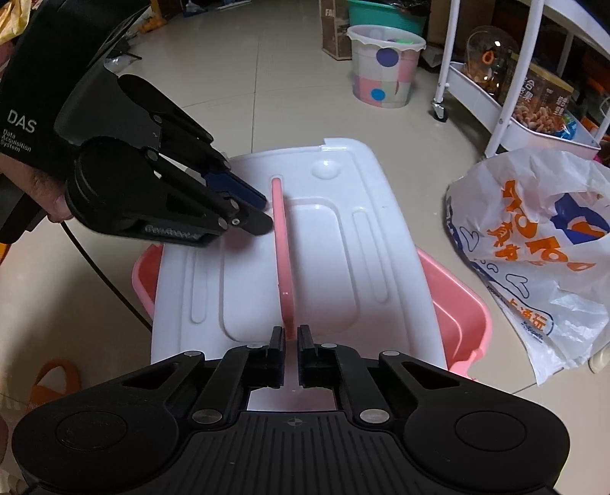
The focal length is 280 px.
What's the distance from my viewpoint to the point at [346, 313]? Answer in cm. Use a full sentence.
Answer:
The distance from the camera to the point at [346, 313] is 16.6 centimetres.
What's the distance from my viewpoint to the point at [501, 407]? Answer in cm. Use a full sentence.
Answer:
The distance from the camera to the point at [501, 407] is 5.0 centimetres.
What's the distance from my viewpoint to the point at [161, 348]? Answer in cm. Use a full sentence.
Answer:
The distance from the camera to the point at [161, 348] is 15.2 centimetres.
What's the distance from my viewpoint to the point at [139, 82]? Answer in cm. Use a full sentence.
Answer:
The distance from the camera to the point at [139, 82] is 14.2 centimetres.
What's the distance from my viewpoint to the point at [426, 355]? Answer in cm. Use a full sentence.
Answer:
The distance from the camera to the point at [426, 355] is 14.4 centimetres.
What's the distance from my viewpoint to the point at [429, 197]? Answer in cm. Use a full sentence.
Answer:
The distance from the camera to the point at [429, 197] is 44.3 centimetres.
